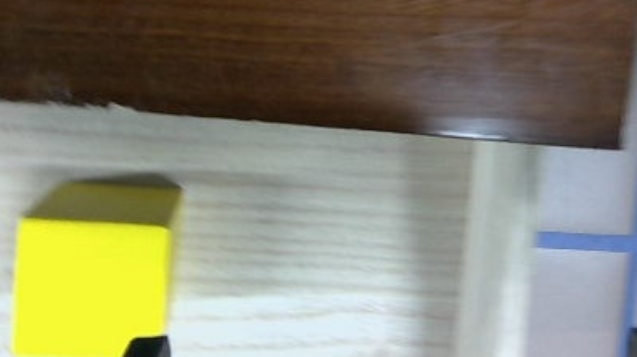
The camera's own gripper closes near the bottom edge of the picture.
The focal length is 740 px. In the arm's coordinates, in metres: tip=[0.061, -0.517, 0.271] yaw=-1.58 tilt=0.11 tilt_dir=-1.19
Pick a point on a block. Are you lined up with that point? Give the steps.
Block: at (94, 269)
Going straight down, the gripper lands at: (323, 187)
Error right in the image ≈ -0.086 m
Error up in the image ≈ -0.014 m
Image right, in the arm's axes = (cos(yaw), sin(yaw)) = (cos(-1.58), sin(-1.58)) = (-0.009, -1.000)
Image up, in the arm's axes = (-sin(yaw), cos(yaw)) = (1.000, -0.009)
Move = error right × image right + error up × image up = -0.086 × (-0.009, -1.000) + (-0.014) × (1.000, -0.009) = (-0.013, 0.086) m
Goal = tip + move = (0.061, -0.517) + (-0.013, 0.086) = (0.048, -0.431) m
Length of the move = √((-0.013)² + 0.086²) = 0.087 m
Lined up (within 0.02 m)? 0.087 ≥ 0.02, so no
